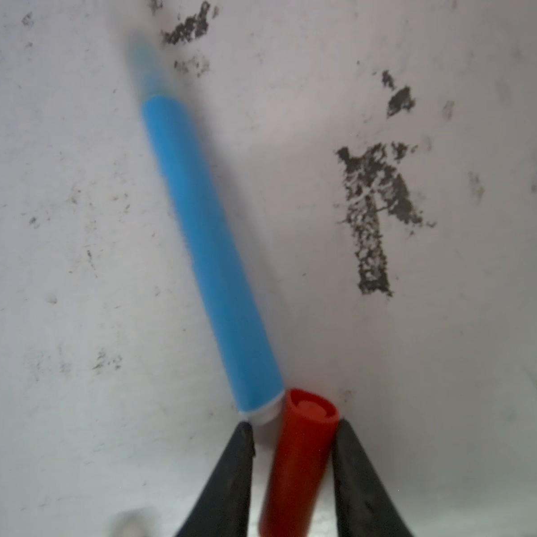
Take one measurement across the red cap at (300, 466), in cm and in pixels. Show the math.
Real size ≈ 1.6 cm
Edge pixels: (273, 461), (324, 471)
Size in the image = √((324 − 273)² + (471 − 461)²) = 52 px
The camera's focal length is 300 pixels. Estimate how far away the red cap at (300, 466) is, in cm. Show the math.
Distance from the camera = focal length × real size / size in the image = 300 × 1.6 / 52 = 9.2 cm
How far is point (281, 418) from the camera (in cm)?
9.9
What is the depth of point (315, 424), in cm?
8.6
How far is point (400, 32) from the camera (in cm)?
9.9
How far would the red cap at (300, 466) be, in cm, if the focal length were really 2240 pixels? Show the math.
Distance from the camera = focal length × real size / size in the image = 2240 × 1.6 / 52 = 68.9 cm
